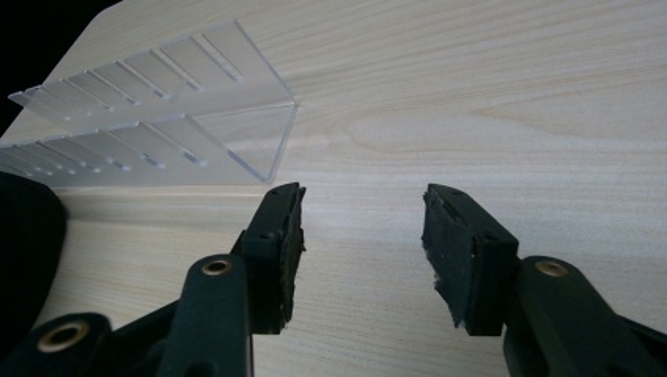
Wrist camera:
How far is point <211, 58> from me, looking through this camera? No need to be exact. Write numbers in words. Nine inches
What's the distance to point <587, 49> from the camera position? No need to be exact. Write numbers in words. Seven inches
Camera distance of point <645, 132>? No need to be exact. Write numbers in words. Six inches
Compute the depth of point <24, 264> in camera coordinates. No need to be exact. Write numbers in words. Ten inches
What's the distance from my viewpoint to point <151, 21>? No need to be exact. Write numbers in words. Nineteen inches
